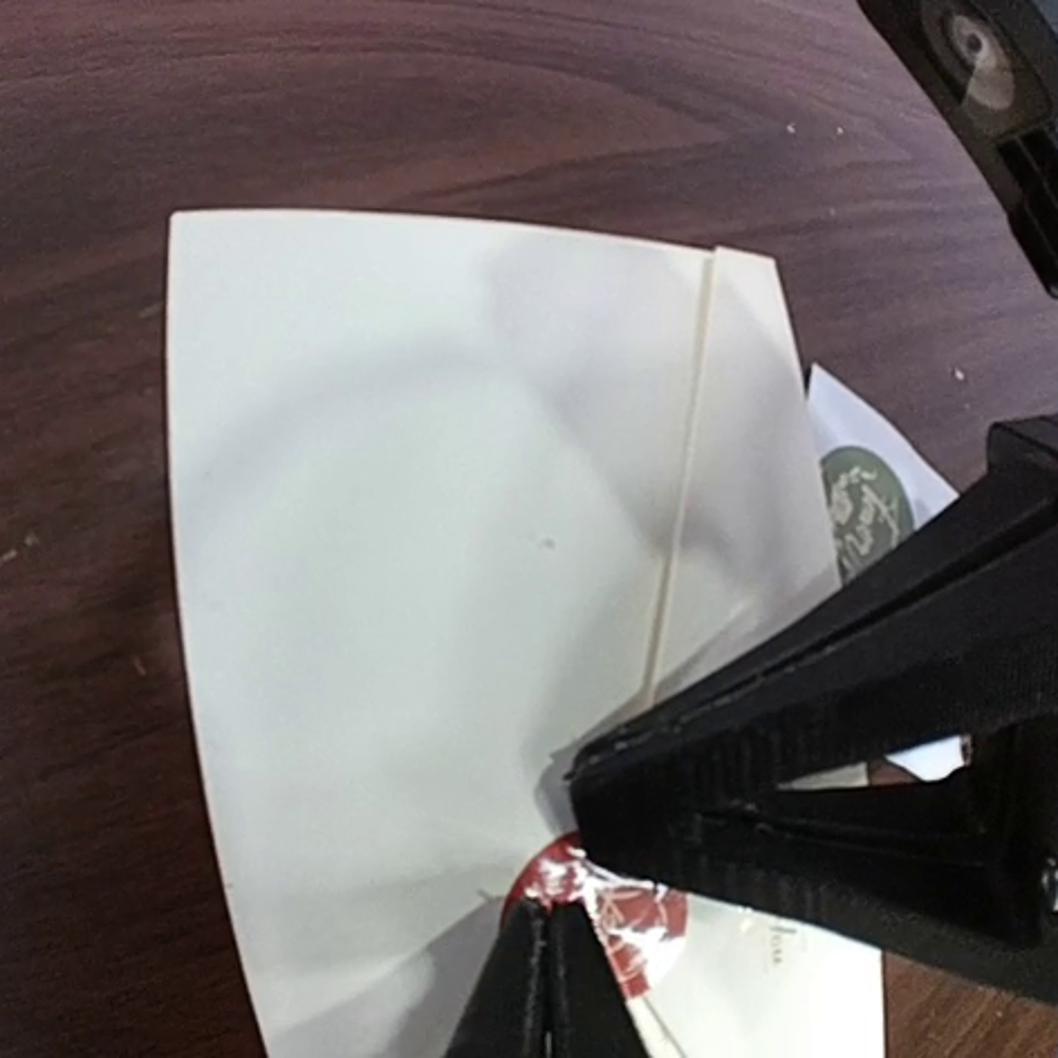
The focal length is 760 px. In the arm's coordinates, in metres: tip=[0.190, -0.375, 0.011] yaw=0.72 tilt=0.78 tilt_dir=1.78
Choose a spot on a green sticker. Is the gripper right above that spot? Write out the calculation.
Green sticker: pixel (868, 503)
Spot straight below the gripper: (532, 924)
Error right in the image ~ 0.073 m
Error up in the image ~ 0.072 m
Image right, in the arm's axes = (cos(yaw), sin(yaw)) = (cos(0.72), sin(0.72)) = (0.752, 0.659)
Image up, in the arm's axes = (-sin(yaw), cos(yaw)) = (-0.659, 0.752)
Move = error right * image right + error up * image up = 0.073 * (0.752, 0.659) + 0.072 * (-0.659, 0.752) = (0.007, 0.102) m
Goal = tip + move = (0.190, -0.375) + (0.007, 0.102) = (0.197, -0.273) m
Length of the move = sqrt(0.007**2 + 0.102**2) = 0.102 m
Lined up (within 0.02 m)? 0.102 >= 0.02, so no
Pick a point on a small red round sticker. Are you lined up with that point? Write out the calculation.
Small red round sticker: pixel (639, 917)
Spot straight below the gripper: (532, 924)
Error right in the image ~ 0.017 m
Error up in the image ~ 0.000 m
Image right, in the arm's axes = (cos(yaw), sin(yaw)) = (cos(0.72), sin(0.72)) = (0.752, 0.659)
Image up, in the arm's axes = (-sin(yaw), cos(yaw)) = (-0.659, 0.752)
Move = error right * image right + error up * image up = 0.017 * (0.752, 0.659) + 0.000 * (-0.659, 0.752) = (0.013, 0.011) m
Goal = tip + move = (0.190, -0.375) + (0.013, 0.011) = (0.203, -0.364) m
Length of the move = sqrt(0.013**2 + 0.011**2) = 0.017 m
Lined up (within 0.02 m)? 0.017 < 0.02, so yes
